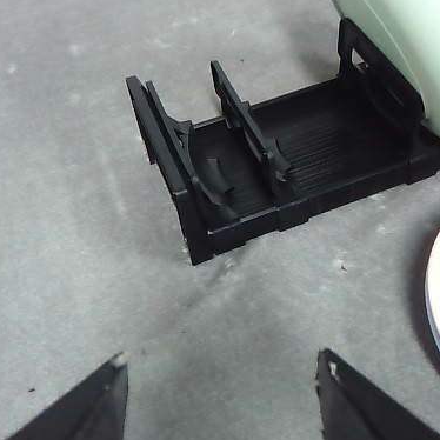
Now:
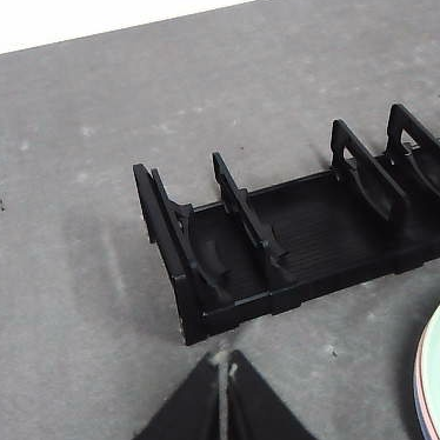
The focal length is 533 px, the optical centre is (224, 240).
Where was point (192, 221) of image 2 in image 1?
[192, 138]
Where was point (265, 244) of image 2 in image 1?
[270, 159]
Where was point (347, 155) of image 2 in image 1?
[356, 60]
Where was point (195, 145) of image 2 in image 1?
[192, 59]
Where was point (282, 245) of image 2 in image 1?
[288, 159]
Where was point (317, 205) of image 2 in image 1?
[323, 116]
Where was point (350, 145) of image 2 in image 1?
[358, 47]
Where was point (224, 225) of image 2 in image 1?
[226, 141]
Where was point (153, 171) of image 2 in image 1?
[149, 85]
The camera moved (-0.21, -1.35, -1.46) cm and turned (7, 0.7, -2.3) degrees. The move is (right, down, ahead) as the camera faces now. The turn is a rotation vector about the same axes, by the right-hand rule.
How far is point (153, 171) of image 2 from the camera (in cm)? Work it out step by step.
Same point in image 1: (149, 85)
Lens distortion: small
Without the rotation = (149, 85) rotated by (-7, -0.7, 2.3) degrees = (149, 150)
Parallax in y = 150 - 171 = -21 px
Pixels from centre = 150 - 240 = -90 px
Depth = (focal length * move down - pixels from centre * move ahead) / parallax = (533 * (-1.35) - (-90) * (-1.46)) / (-21) = (-719.55 - 131.4) / (-21) = -850.95 / (-21) = 40.5 cm
